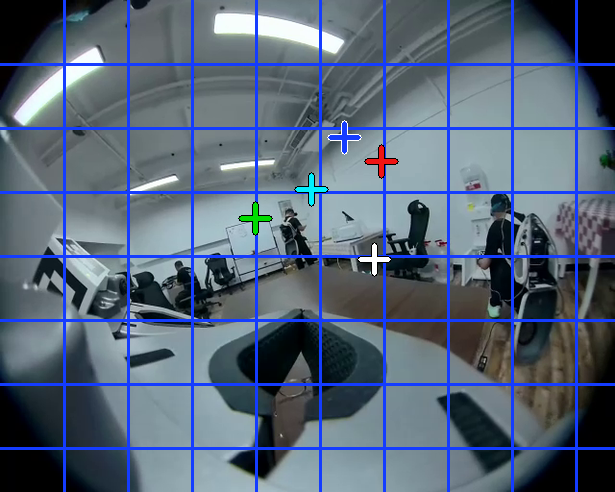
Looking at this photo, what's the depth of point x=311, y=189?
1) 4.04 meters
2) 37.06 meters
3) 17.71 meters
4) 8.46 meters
1
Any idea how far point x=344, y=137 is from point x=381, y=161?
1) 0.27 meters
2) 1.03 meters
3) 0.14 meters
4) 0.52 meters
2
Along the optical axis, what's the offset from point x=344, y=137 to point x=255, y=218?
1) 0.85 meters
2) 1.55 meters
2
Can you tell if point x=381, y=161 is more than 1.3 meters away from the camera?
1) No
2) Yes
2
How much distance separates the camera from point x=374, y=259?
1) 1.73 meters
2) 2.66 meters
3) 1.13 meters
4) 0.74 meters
2
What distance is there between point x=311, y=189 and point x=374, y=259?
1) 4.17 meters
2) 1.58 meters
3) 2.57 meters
3
